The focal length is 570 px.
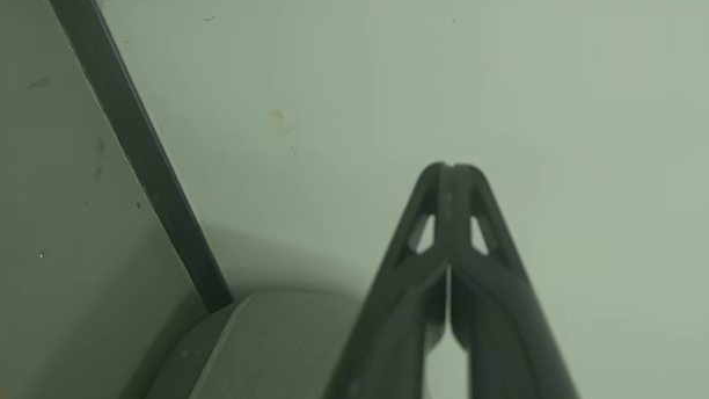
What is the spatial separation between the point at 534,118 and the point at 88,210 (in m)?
0.516

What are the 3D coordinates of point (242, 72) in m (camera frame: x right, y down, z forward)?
(-0.118, -0.140, 0.632)

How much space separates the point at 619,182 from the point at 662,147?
0.063 metres

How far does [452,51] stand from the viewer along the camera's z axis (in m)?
0.559

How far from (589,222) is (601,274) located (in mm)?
92

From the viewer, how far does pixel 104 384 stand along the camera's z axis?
0.714 meters

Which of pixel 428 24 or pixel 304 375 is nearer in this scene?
pixel 428 24

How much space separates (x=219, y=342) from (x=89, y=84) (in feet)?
1.132

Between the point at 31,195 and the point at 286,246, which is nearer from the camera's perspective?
the point at 31,195

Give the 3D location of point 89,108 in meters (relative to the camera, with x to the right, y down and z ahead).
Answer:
(-0.297, -0.105, 0.683)

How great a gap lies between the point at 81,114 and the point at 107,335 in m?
0.262

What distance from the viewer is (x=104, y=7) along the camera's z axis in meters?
0.621

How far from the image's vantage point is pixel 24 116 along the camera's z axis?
605 millimetres

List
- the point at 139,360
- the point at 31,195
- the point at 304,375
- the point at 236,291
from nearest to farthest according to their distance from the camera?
the point at 31,195 < the point at 304,375 < the point at 139,360 < the point at 236,291

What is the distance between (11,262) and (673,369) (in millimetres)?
844

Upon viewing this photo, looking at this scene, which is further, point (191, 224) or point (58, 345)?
point (191, 224)

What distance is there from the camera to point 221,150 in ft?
2.323

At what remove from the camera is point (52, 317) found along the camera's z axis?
643mm

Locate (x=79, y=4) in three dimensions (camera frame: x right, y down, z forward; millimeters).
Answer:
(-285, -206, 619)

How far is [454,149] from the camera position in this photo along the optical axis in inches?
24.75

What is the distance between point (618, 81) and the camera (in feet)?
1.757

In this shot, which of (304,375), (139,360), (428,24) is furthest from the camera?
(139,360)

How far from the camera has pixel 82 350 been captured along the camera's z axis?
68.1 cm
